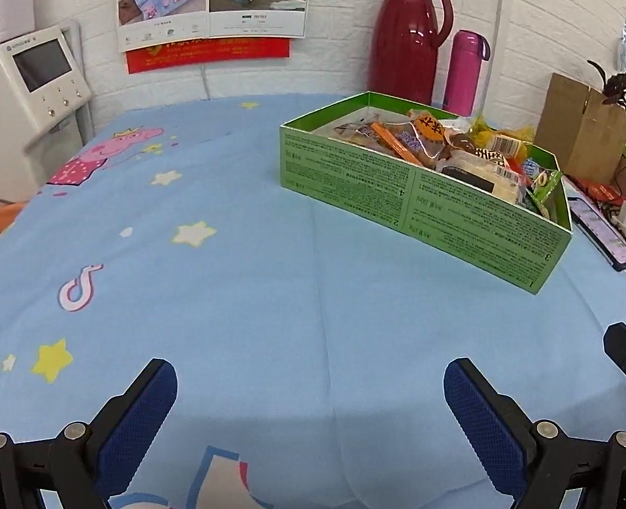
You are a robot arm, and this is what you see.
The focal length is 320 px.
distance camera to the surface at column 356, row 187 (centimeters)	28.8
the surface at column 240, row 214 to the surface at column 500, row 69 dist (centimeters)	73.8
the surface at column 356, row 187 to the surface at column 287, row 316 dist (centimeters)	13.7
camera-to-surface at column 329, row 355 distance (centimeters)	19.6
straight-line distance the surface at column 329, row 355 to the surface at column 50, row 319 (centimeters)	22.6
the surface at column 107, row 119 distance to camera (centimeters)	62.3
